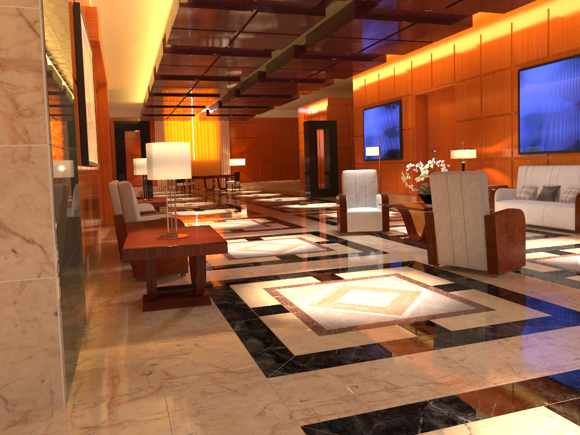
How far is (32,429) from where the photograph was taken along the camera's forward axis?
210 centimetres

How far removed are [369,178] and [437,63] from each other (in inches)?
172

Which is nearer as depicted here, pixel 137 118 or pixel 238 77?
pixel 238 77

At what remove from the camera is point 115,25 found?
35.3 feet

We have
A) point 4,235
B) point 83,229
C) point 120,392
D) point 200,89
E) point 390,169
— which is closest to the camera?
point 4,235

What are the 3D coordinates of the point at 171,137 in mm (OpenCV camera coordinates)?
(-6107, -3106, 25955)

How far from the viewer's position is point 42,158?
7.34ft

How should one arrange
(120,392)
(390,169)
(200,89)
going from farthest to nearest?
(200,89)
(390,169)
(120,392)

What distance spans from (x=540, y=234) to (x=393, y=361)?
5241 millimetres

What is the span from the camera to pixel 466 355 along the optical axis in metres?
2.74

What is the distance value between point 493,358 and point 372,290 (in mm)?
1575

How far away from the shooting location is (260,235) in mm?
7809

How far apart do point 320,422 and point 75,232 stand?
192 centimetres

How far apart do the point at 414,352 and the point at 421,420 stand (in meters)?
0.76

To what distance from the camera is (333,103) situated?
1846cm

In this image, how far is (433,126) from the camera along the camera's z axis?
11733 mm

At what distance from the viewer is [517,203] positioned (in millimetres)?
7870

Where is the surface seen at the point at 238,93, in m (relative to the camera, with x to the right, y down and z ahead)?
(-1.63, -3.31, 15.94)

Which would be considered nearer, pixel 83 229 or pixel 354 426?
pixel 354 426

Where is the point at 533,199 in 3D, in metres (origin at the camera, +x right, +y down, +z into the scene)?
(3.90, 0.04, 8.02)

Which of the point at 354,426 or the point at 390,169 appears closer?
the point at 354,426

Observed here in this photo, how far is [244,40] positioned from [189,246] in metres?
6.11

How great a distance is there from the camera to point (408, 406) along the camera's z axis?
2.19 metres
